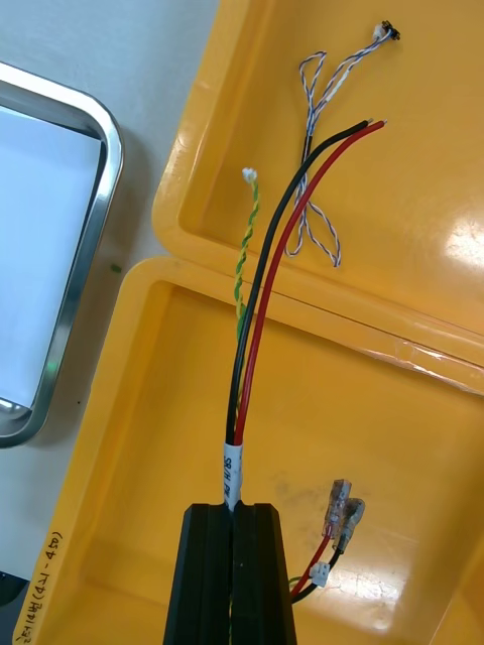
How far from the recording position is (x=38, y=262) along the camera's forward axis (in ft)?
0.974

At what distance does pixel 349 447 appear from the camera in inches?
12.32

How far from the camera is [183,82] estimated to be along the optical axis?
0.915 feet

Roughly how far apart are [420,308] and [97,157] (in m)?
0.261

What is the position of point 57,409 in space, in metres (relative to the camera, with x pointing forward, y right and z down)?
(0.318, -0.141, 0.070)

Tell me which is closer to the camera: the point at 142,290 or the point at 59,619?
the point at 142,290

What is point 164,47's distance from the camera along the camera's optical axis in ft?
0.904

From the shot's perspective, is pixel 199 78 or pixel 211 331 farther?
pixel 211 331

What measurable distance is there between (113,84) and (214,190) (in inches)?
4.08

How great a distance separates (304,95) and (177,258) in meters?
0.152

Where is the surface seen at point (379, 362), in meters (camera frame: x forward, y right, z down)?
(0.302, 0.111, 0.031)

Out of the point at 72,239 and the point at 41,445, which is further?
the point at 41,445

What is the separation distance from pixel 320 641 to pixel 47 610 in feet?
0.748

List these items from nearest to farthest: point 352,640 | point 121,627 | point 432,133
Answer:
1. point 432,133
2. point 121,627
3. point 352,640

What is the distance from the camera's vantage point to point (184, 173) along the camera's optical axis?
223 mm

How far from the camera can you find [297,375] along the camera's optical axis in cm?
30.5

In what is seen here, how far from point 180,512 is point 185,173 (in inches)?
10.28

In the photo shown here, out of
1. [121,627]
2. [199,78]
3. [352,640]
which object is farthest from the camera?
[352,640]

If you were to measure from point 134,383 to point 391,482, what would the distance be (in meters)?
0.218

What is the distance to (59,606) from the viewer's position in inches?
11.69

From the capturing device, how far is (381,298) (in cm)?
29.4

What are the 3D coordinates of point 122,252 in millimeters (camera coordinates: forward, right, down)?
(298, -83, -52)

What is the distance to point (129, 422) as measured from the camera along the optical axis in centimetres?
31.4
